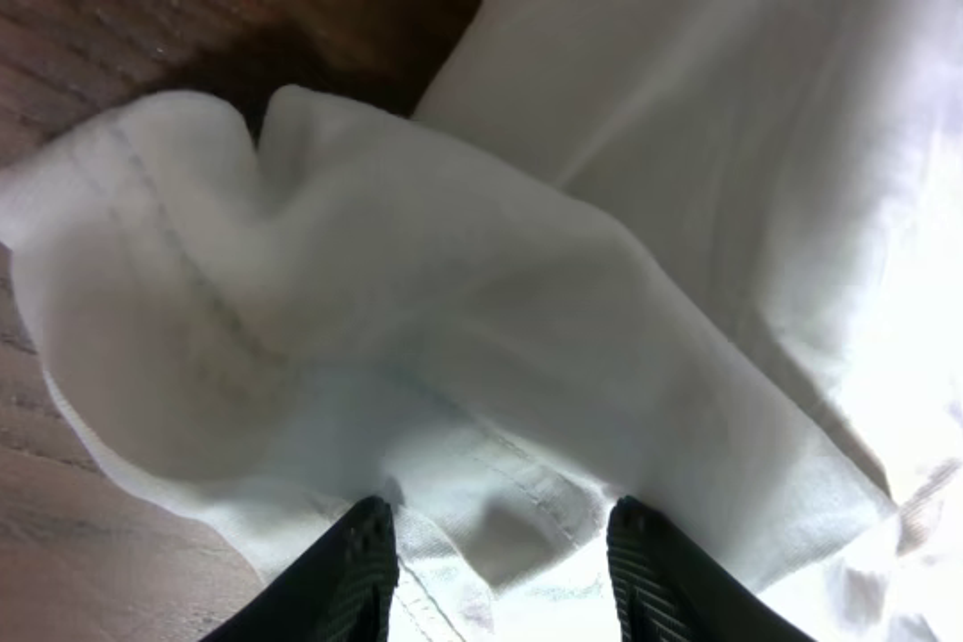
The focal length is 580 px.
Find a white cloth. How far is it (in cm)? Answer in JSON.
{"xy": [343, 320], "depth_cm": 8.1}
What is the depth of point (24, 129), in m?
0.067
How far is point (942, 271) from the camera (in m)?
0.108
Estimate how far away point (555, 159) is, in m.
0.082
